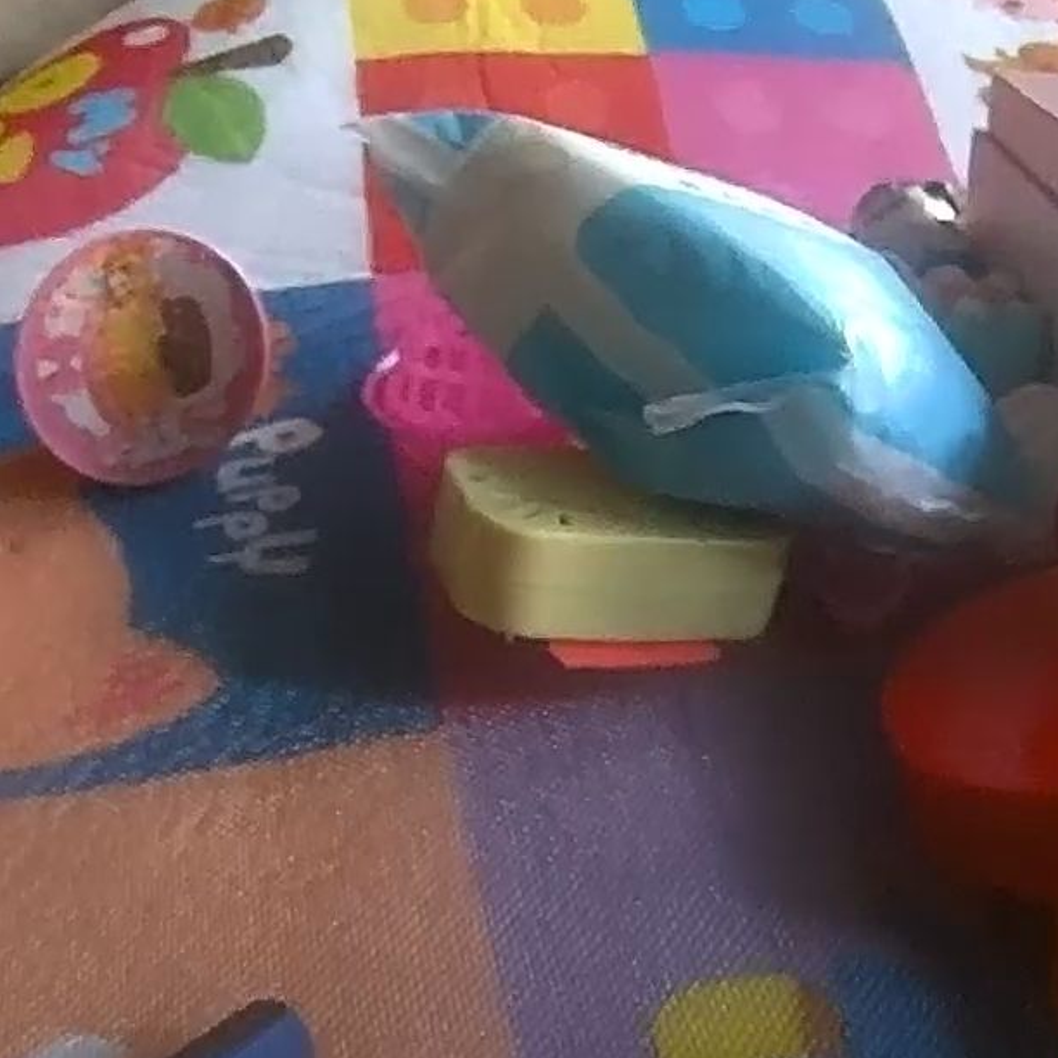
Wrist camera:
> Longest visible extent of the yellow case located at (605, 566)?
Roughly 2.2 inches.
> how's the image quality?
a bit blurry and grainy, with dim shadows at the lower right
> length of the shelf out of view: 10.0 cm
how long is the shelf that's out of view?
10.0 cm
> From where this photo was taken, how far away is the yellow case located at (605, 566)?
7.5 inches from the camera.
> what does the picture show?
a colourful kids' play mat with a pink ball, a shiny blue and white packet, a pale yellow container and a rounded red object on it.
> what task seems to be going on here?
maybe picking up or tidying the things on the mat, but it's hard to be sure.
